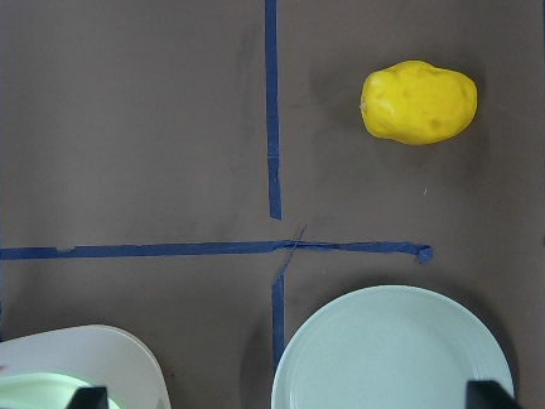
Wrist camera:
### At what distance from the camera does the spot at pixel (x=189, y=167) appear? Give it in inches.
The camera is 20 in from the spot at pixel (x=189, y=167).

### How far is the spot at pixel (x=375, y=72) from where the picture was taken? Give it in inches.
The spot at pixel (x=375, y=72) sits about 18 in away.

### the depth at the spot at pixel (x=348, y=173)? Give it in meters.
Depth: 0.50 m.

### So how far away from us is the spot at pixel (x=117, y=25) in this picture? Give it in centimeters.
Approximately 49 cm.

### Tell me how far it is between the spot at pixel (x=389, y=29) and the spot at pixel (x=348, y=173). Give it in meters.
My estimate is 0.13 m.

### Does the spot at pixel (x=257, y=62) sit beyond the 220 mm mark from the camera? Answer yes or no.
yes

